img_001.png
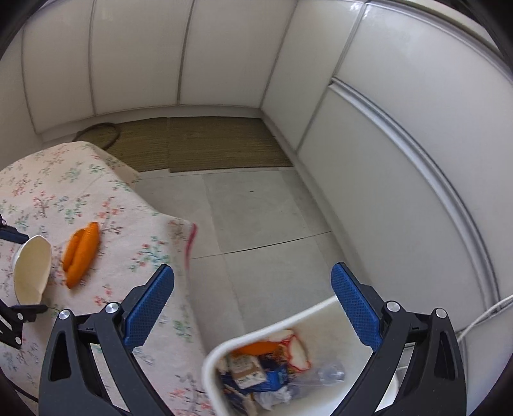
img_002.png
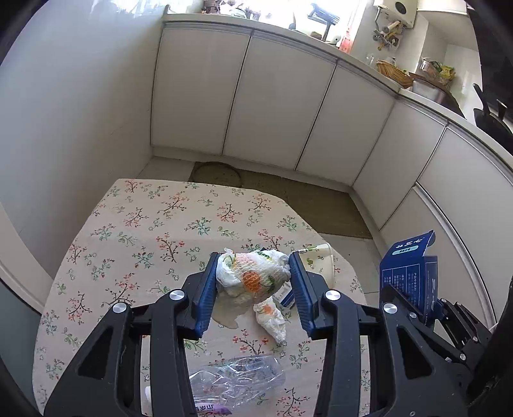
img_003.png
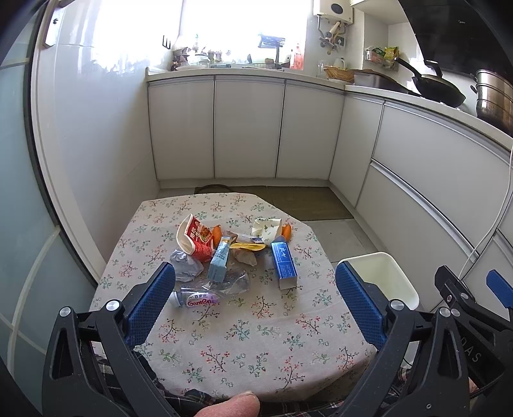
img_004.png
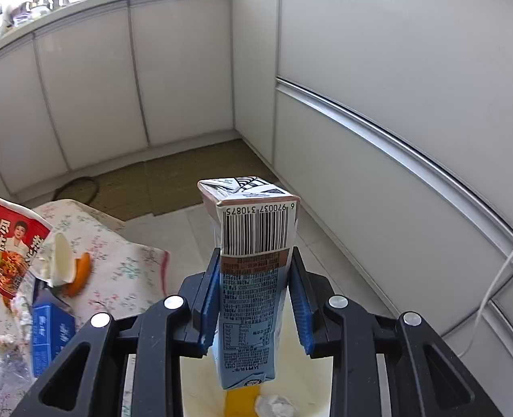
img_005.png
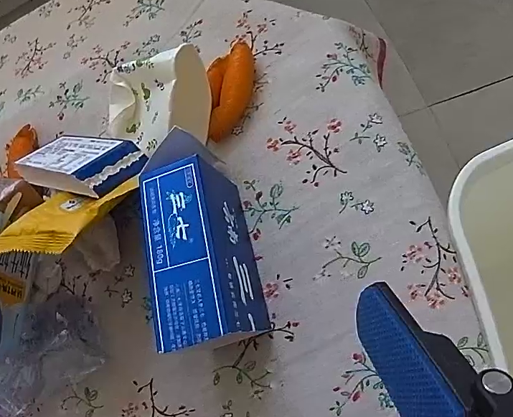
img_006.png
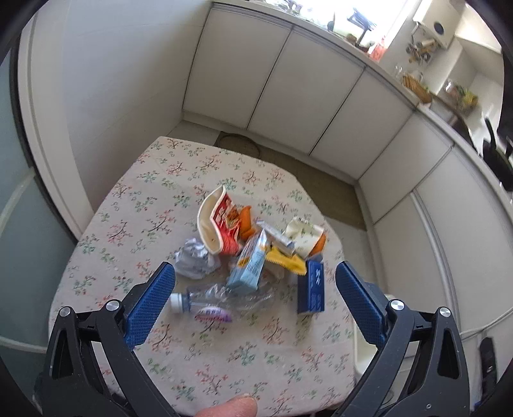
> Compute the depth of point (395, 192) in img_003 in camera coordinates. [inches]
28.9 in, roughly.
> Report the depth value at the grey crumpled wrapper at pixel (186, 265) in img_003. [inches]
It's 16.0 in away.
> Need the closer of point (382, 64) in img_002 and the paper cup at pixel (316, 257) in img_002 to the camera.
Should be the paper cup at pixel (316, 257) in img_002.
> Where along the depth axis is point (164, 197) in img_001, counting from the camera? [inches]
Point (164, 197) in img_001 sits about 22.1 in away.
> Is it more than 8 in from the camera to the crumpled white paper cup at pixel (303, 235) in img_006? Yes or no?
Yes.
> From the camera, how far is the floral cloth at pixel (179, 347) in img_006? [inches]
It's roughly 9.8 in from the lens.
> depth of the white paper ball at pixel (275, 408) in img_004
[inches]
13.6 in from the camera.
